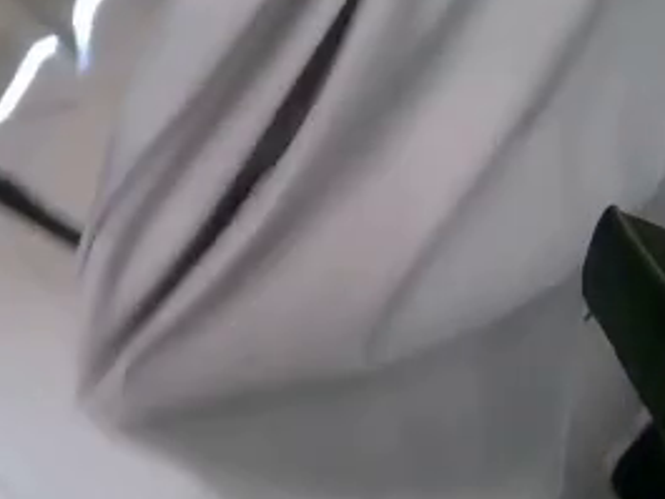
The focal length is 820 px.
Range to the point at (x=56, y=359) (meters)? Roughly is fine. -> 1.26m
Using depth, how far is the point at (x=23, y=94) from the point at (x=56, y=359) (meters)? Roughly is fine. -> 0.55m
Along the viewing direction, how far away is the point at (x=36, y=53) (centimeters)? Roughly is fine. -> 148cm
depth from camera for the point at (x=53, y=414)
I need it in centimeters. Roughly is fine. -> 123cm
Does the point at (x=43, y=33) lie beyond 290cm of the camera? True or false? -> false
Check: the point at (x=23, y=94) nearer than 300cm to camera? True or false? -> true
